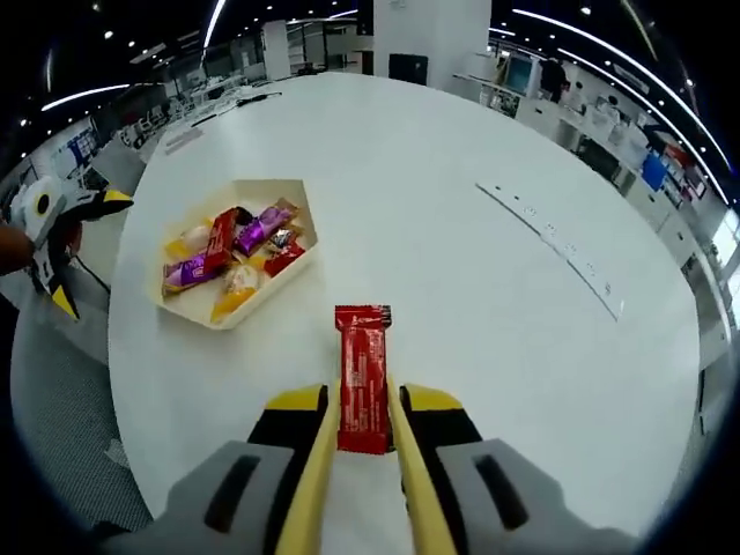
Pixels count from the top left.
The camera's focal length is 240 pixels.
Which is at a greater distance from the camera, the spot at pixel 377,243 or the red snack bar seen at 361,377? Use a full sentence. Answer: Checking the spot at pixel 377,243 against the red snack bar seen at 361,377, the farther from the camera turns out to be the spot at pixel 377,243.
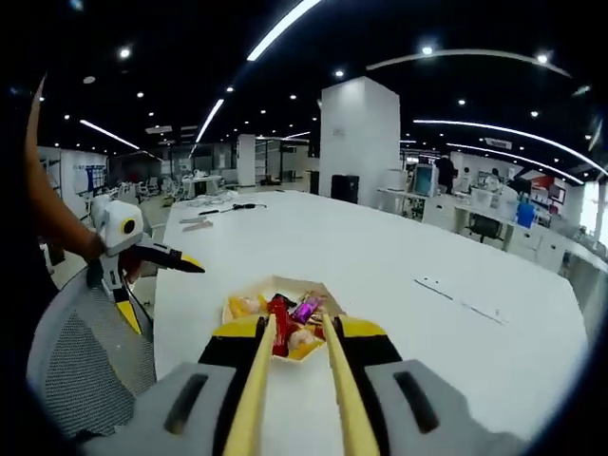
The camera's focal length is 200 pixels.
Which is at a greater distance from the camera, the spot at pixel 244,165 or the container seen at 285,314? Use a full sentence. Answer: Checking the spot at pixel 244,165 against the container seen at 285,314, the farther from the camera turns out to be the spot at pixel 244,165.
